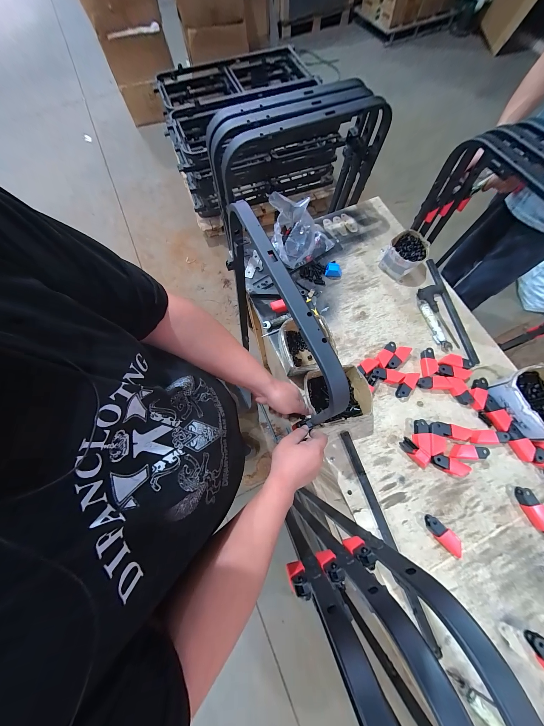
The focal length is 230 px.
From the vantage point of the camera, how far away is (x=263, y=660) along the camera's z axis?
1138 millimetres

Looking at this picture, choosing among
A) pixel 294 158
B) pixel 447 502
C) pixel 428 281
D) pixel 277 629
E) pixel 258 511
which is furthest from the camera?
pixel 294 158

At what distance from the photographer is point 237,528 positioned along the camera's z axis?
343mm

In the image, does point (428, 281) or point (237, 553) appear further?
point (428, 281)

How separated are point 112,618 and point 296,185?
7.767ft

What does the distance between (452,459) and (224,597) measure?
0.61 m

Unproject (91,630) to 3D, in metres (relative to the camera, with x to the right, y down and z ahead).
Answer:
(-0.120, 0.177, 0.153)

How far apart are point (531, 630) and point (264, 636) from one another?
1.23m

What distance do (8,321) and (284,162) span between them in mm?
2033

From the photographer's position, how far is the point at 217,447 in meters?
0.32

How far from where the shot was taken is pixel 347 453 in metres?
0.61

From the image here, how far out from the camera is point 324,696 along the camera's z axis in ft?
3.39

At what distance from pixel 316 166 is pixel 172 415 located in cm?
220.5

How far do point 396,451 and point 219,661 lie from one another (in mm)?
534

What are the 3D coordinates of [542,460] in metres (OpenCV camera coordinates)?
(0.688, 0.247, 0.585)

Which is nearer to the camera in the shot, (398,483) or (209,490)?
(209,490)

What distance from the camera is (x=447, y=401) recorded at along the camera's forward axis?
0.65 metres

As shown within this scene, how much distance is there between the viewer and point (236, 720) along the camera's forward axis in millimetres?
1064

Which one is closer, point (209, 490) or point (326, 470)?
point (209, 490)

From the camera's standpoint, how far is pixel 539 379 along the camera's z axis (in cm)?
63.8

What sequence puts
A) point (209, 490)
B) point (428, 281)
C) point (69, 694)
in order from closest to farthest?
point (69, 694) → point (209, 490) → point (428, 281)

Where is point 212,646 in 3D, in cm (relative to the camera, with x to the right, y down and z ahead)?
(-6.6, 31.3, 25.4)

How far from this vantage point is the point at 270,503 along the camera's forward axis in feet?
1.21
